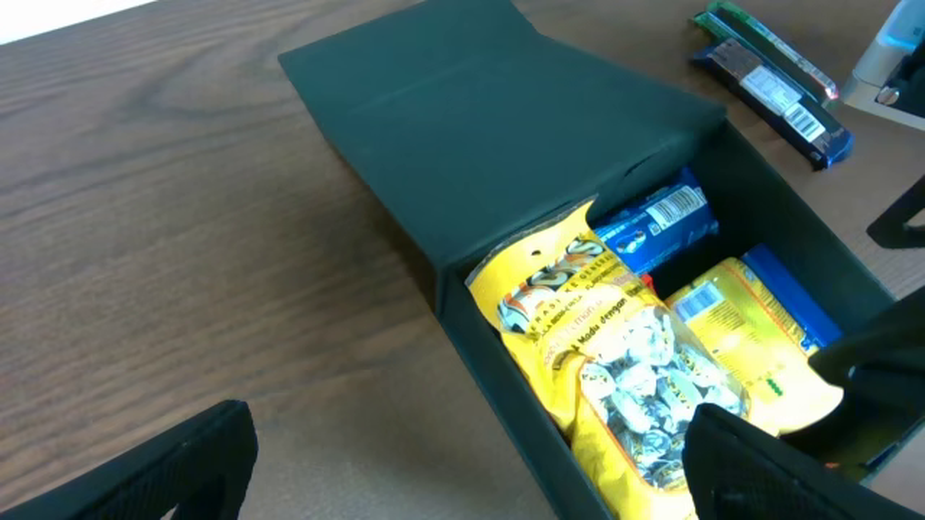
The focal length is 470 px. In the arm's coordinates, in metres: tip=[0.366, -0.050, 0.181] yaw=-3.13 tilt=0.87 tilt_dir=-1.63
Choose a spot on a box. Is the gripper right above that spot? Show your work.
Box: pixel (486, 123)
Where the gripper would land: (436, 451)
Error right in the picture ~ 0.025 m
Error up in the picture ~ 0.195 m
Picture right, in the arm's axes = (cos(yaw), sin(yaw)) = (cos(-3.13), sin(-3.13)) = (-1.000, -0.012)
Picture up, in the arm's axes = (-sin(yaw), cos(yaw)) = (0.012, -1.000)
Move = error right * picture right + error up * picture up = 0.025 * (-1.000, -0.012) + 0.195 * (0.012, -1.000) = (-0.023, -0.195) m
Target = tip + move = (0.366, -0.050) + (-0.023, -0.195) = (0.343, -0.245) m
Length of the move = sqrt((-0.023)**2 + (-0.195)**2) = 0.196 m
Lined up (within 0.02 m)? 0.196 >= 0.02, so no
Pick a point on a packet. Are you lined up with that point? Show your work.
Packet: pixel (727, 305)
Where the gripper would land: (436, 451)
Error right in the picture ~ 0.161 m
Error up in the picture ~ 0.076 m
Picture right, in the arm's axes = (cos(yaw), sin(yaw)) = (cos(-3.13), sin(-3.13)) = (-1.000, -0.012)
Picture up, in the arm's axes = (-sin(yaw), cos(yaw)) = (0.012, -1.000)
Move = error right * picture right + error up * picture up = 0.161 * (-1.000, -0.012) + 0.076 * (0.012, -1.000) = (-0.160, -0.078) m
Target = tip + move = (0.366, -0.050) + (-0.160, -0.078) = (0.206, -0.128) m
Length of the move = sqrt((-0.160)**2 + (-0.078)**2) = 0.178 m
Lined up (within 0.02 m)? 0.178 >= 0.02, so no
